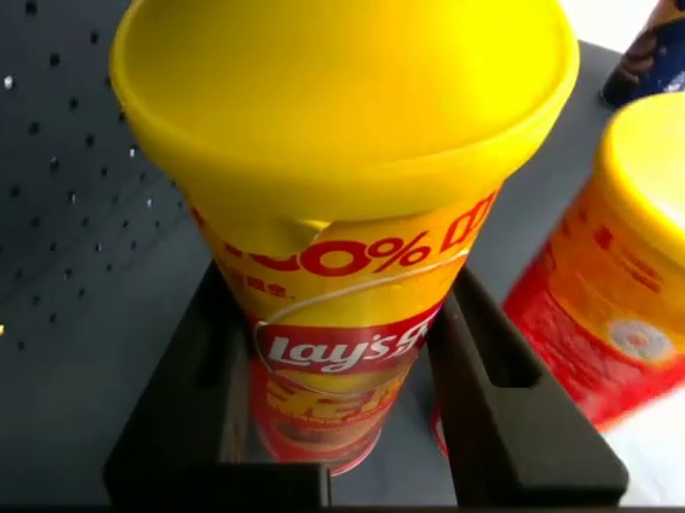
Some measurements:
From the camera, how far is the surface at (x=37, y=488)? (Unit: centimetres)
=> It's 24.4 cm away.
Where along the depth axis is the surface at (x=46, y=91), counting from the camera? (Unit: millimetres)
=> The camera is 220 mm from the surface at (x=46, y=91).
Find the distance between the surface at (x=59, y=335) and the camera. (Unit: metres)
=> Estimated at 0.298 m.
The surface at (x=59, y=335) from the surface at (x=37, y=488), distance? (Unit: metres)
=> Best guess: 0.096 m.
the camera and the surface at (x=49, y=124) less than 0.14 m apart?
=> no
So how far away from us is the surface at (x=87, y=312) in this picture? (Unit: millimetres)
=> It's 310 mm away.
